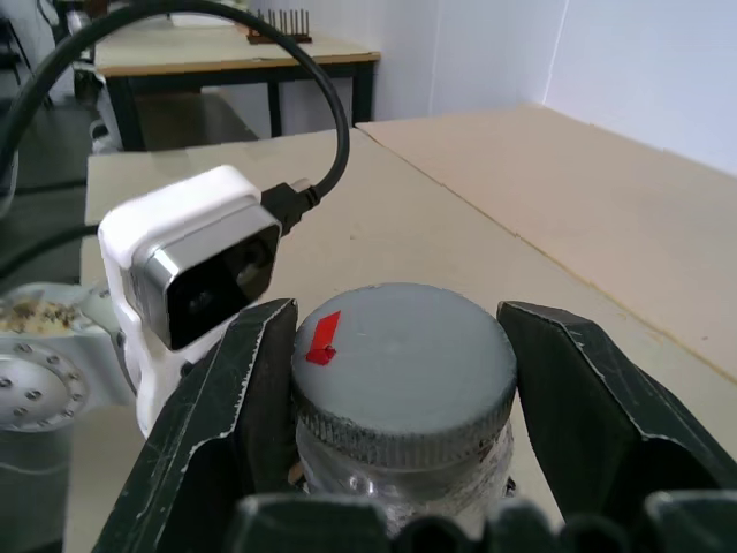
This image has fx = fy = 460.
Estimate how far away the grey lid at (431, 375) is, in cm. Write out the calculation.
Real size ≈ 4.1 cm
Opposite edges: (294, 375), (515, 375)
Size in pixels = 515 − 294 = 221 px
Depth = focal length × real size ÷ size in pixels = 460 × 4.1 ÷ 221 = 8.5 cm
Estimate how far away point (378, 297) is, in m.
0.106
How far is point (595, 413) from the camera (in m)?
0.065
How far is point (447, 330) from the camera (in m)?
0.095
